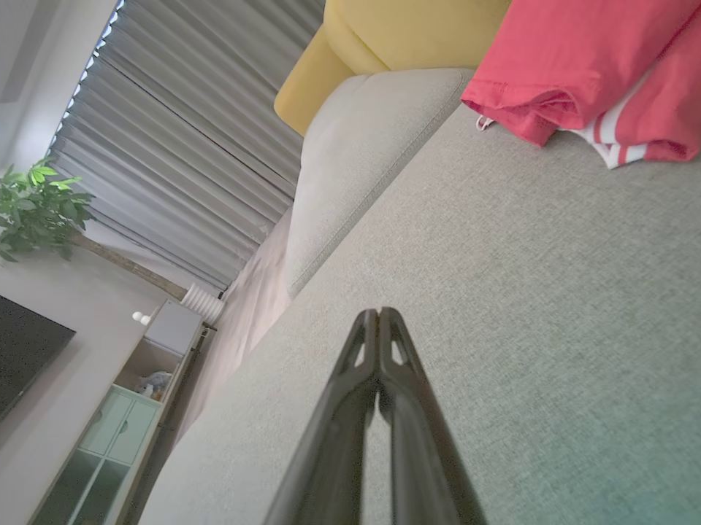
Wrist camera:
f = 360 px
[request] How far into the scene is the spot at (215,163), counting from the camera? Use a full sentence.
[reply] In this image, the depth of the spot at (215,163) is roughly 3.67 m.
[request] Depth estimate for the spot at (39,319), please. Use a full sentence.
[reply] Measured from the camera, the spot at (39,319) is 2.53 m away.
[request] Estimate the distance from the camera to the spot at (462,402). Use a full sentence.
[reply] Measured from the camera, the spot at (462,402) is 0.16 m away.
[request] So how far away from us is the spot at (418,214) in this picture? Tell me briefly.
[reply] The depth of the spot at (418,214) is 0.30 m.
